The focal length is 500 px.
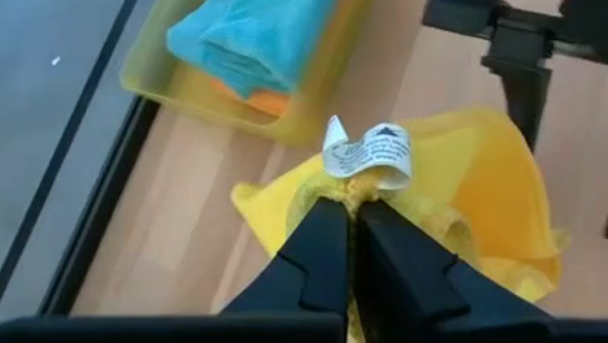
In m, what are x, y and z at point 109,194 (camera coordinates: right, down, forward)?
(-0.186, 0.022, 0.482)

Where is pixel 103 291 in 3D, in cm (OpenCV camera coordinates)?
(-18.5, 10.9, 46.7)

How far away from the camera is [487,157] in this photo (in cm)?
13.5

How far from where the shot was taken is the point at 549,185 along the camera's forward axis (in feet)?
1.104

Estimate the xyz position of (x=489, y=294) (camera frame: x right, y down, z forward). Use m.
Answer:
(0.024, 0.016, 0.066)

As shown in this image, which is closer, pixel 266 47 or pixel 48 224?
pixel 266 47

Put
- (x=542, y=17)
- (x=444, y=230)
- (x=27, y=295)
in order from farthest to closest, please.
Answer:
(x=27, y=295)
(x=542, y=17)
(x=444, y=230)

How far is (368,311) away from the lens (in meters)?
0.089

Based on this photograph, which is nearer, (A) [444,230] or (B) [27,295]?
(A) [444,230]

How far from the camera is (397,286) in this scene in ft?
0.234

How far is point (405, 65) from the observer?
408mm

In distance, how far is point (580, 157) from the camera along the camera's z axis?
334 mm

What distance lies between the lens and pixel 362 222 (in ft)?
0.304

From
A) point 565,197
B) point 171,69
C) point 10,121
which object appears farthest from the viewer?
point 10,121

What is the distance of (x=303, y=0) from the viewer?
0.367m

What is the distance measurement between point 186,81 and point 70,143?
159.3 centimetres

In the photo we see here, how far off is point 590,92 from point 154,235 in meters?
0.373

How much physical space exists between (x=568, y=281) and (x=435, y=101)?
0.156 meters

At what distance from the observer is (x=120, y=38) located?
77.14 inches

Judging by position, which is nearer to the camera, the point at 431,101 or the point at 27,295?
the point at 431,101

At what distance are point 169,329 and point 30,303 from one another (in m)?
1.968

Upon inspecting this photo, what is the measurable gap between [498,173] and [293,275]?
8.8 cm

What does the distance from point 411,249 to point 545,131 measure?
311 millimetres
